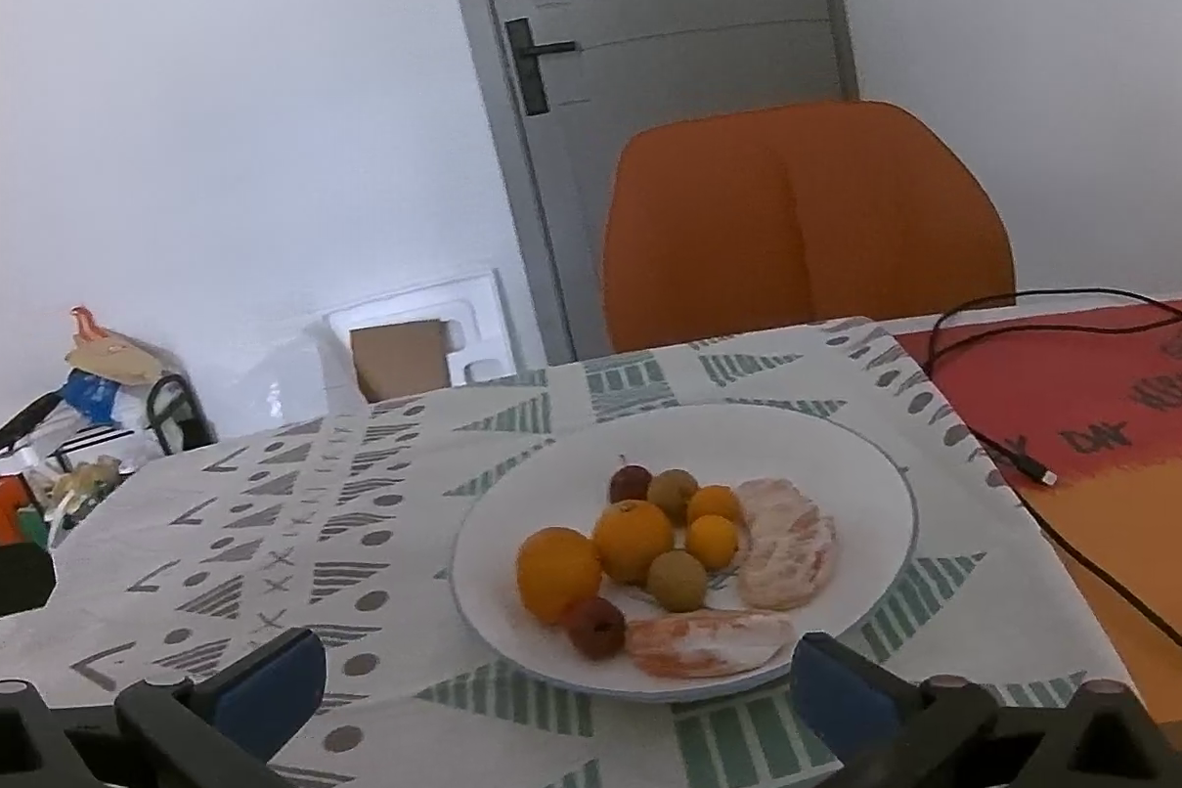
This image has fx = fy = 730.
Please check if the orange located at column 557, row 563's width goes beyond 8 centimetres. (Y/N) N
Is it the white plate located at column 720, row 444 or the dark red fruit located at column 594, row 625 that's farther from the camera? the white plate
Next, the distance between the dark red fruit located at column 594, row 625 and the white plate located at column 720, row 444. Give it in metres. 0.141 metres
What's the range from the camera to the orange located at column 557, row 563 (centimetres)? 31.4 centimetres
